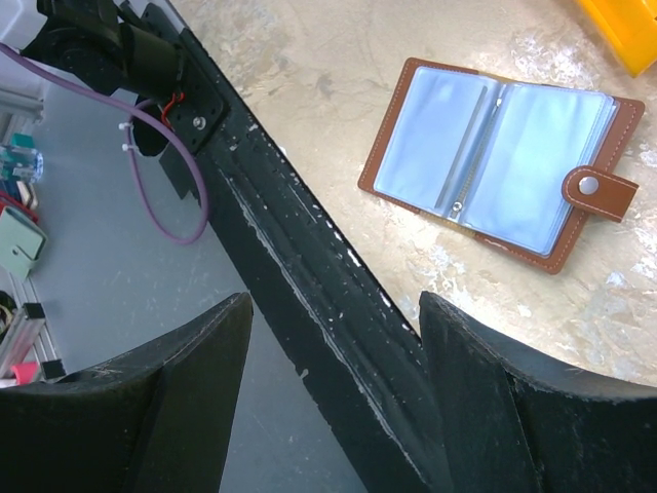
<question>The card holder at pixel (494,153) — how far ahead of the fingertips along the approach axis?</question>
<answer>Approximately 13.1 cm</answer>
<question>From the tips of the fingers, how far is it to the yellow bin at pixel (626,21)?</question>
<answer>Approximately 20.1 cm</answer>
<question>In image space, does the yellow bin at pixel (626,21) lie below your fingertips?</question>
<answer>No</answer>
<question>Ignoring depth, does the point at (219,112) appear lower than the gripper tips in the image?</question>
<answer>No</answer>
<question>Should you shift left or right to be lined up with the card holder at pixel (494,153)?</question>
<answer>Right</answer>
